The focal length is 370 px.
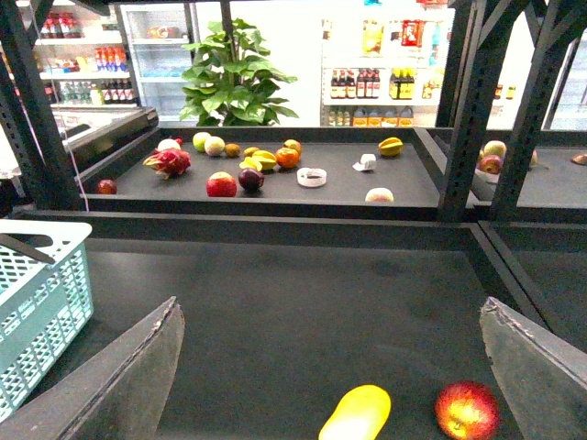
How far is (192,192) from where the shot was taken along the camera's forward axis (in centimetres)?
119.8

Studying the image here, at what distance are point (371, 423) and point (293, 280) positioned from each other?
0.374 m

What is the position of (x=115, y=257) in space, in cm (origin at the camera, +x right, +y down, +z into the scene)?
(-44.3, 8.1, 89.9)

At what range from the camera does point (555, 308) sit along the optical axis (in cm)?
71.8

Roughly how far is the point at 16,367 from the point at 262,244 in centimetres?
54.1

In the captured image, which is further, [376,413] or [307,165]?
[307,165]

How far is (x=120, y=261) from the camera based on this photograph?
2.900 feet

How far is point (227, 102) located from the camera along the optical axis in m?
2.327

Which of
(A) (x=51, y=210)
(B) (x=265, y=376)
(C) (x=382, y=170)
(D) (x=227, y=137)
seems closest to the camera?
(B) (x=265, y=376)

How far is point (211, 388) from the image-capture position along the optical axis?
1.931 ft

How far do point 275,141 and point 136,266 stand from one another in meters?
0.948

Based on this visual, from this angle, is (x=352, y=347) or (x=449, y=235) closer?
(x=352, y=347)

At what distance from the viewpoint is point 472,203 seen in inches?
37.28

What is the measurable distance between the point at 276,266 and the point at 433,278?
35.3 cm

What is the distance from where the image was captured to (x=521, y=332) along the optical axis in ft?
0.273

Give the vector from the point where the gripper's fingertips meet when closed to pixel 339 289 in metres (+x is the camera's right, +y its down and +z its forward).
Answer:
(0.090, 0.117, 0.684)

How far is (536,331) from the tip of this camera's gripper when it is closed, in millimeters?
50

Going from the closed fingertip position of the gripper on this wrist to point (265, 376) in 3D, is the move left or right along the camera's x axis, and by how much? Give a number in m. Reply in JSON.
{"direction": "left", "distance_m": 0.055}

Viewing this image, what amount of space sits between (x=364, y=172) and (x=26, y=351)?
3.522 feet

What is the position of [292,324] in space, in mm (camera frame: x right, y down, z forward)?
(-4, 193, 701)

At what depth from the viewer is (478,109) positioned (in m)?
0.752

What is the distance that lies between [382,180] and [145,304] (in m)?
0.849

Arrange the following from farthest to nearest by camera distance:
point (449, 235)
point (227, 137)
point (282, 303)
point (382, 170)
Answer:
point (227, 137), point (382, 170), point (449, 235), point (282, 303)

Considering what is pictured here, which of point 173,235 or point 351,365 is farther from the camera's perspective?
point 173,235

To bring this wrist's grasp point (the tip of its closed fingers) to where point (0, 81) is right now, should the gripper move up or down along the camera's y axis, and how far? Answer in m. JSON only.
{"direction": "up", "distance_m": 0.348}

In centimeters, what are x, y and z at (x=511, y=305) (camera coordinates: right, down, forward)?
(40.4, 15.2, 67.4)

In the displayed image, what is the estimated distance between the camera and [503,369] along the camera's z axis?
3.57 inches
